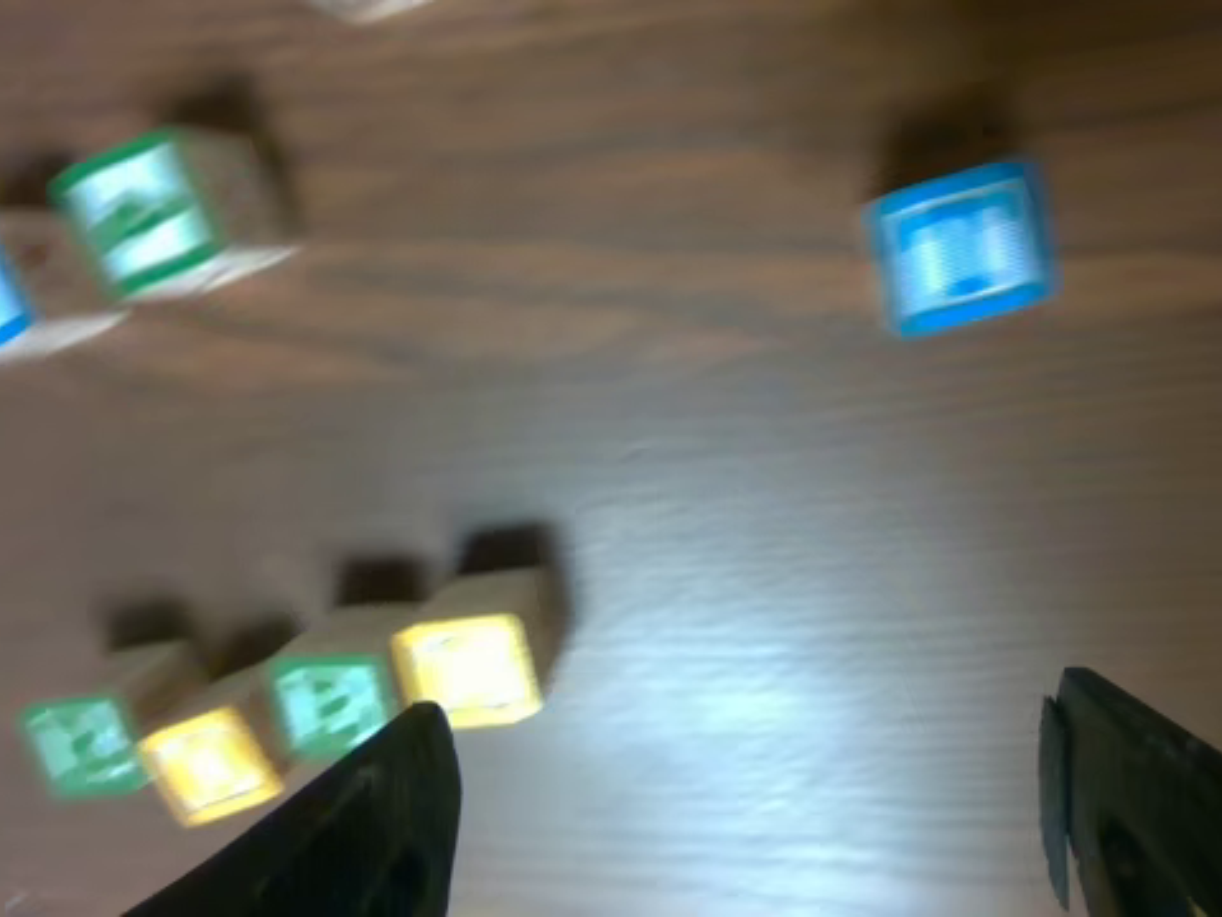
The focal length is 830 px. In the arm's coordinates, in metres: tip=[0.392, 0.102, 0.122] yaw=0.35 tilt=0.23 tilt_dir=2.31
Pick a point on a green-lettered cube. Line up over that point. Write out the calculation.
Green-lettered cube: pixel (169, 202)
Going straight down, the gripper lands at: (776, 480)
Error right in the picture ≈ -0.137 m
Error up in the picture ≈ 0.069 m
Picture right, in the arm's axes = (cos(yaw), sin(yaw)) = (cos(0.35), sin(0.35)) = (0.939, 0.343)
Picture up, in the arm's axes = (-sin(yaw), cos(yaw)) = (-0.343, 0.939)
Move = error right * picture right + error up * picture up = -0.137 * (0.939, 0.343) + 0.069 * (-0.343, 0.939) = (-0.152, 0.018) m
Target = tip + move = (0.392, 0.102) + (-0.152, 0.018) = (0.240, 0.120) m
Length of the move = sqrt((-0.152)^2 + 0.018^2) = 0.153 m
Lined up before moving (within 0.02 m)? 0.153 >= 0.02, so no
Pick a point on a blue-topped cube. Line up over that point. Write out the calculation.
Blue-topped cube: pixel (955, 227)
Going straight down, the gripper lands at: (776, 480)
Error right in the picture ≈ 0.038 m
Error up in the picture ≈ 0.064 m
Picture right, in the arm's axes = (cos(yaw), sin(yaw)) = (cos(0.35), sin(0.35)) = (0.939, 0.343)
Picture up, in the arm's axes = (-sin(yaw), cos(yaw)) = (-0.343, 0.939)
Move = error right * picture right + error up * picture up = 0.038 * (0.939, 0.343) + 0.064 * (-0.343, 0.939) = (0.014, 0.073) m
Target = tip + move = (0.392, 0.102) + (0.014, 0.073) = (0.406, 0.175) m
Length of the move = sqrt(0.014^2 + 0.073^2) = 0.074 m
Lined up before moving (within 0.02 m)? 0.074 >= 0.02, so no
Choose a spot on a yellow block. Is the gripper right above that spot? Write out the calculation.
Yellow block: pixel (204, 755)
Going straight down, the gripper lands at: (776, 480)
Error right in the picture ≈ -0.156 m
Error up in the picture ≈ -0.076 m
Picture right, in the arm's axes = (cos(yaw), sin(yaw)) = (cos(0.35), sin(0.35)) = (0.939, 0.343)
Picture up, in the arm's axes = (-sin(yaw), cos(yaw)) = (-0.343, 0.939)
Move = error right * picture right + error up * picture up = -0.156 * (0.939, 0.343) + (-0.076) * (-0.343, 0.939) = (-0.120, -0.125) m
Target = tip + move = (0.392, 0.102) + (-0.120, -0.125) = (0.272, -0.023) m
Length of the move = sqrt((-0.120)^2 + (-0.125)^2) = 0.173 m
Lined up (within 0.02 m)? 0.173 >= 0.02, so no
